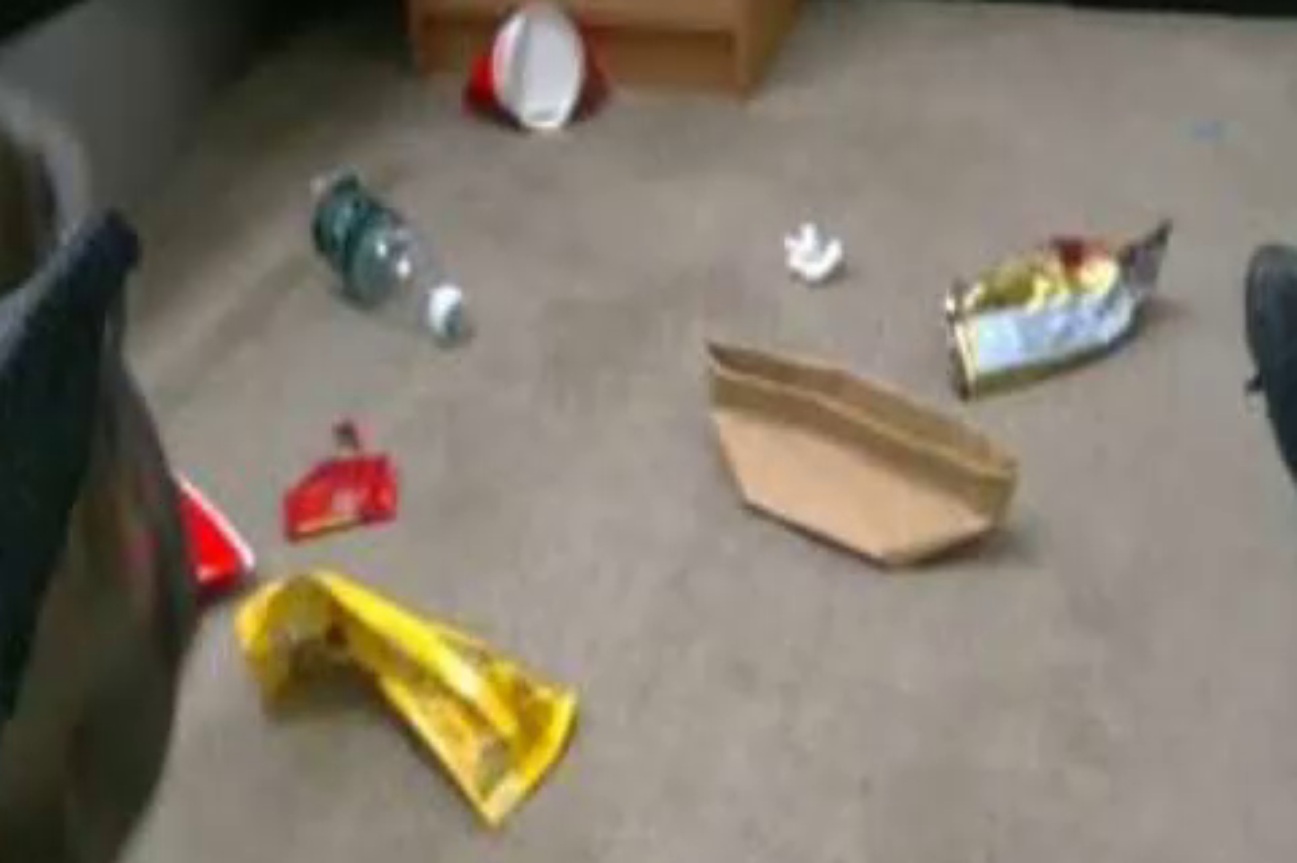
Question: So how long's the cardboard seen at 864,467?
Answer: 18.9 centimeters

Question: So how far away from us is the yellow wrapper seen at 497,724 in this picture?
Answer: 66.2 centimeters

